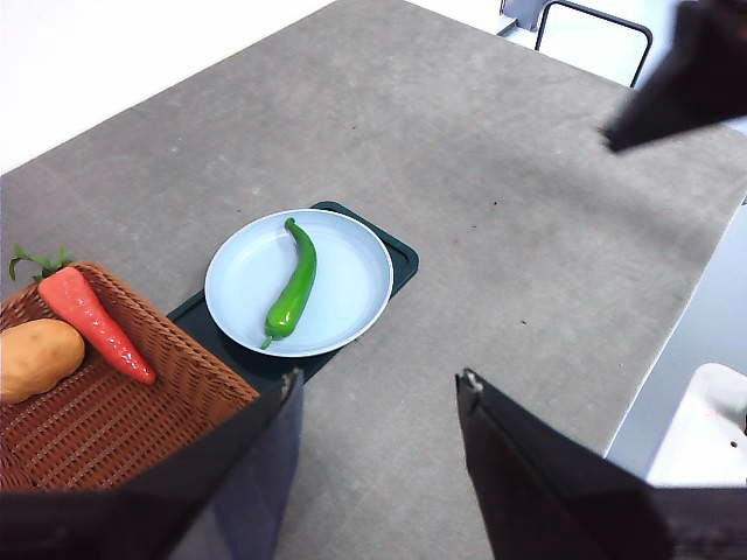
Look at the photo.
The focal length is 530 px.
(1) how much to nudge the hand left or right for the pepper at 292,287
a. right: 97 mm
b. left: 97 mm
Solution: b
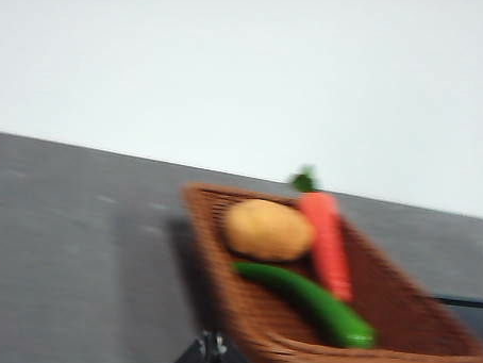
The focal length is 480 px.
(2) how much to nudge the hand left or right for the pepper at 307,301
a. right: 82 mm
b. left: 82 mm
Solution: a
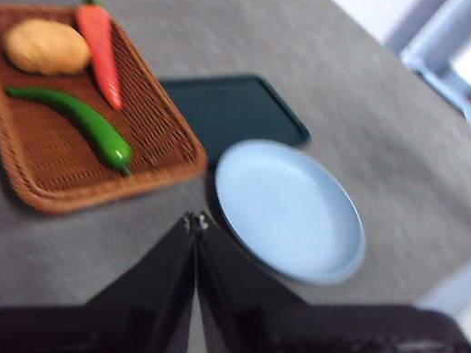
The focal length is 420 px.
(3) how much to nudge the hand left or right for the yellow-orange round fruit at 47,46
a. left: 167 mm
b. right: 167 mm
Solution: a
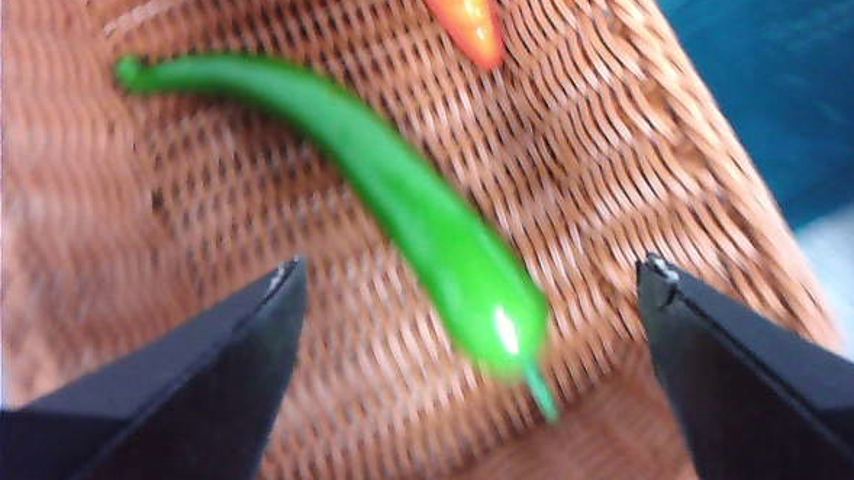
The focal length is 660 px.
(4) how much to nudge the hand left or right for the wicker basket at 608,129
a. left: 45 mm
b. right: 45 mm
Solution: b
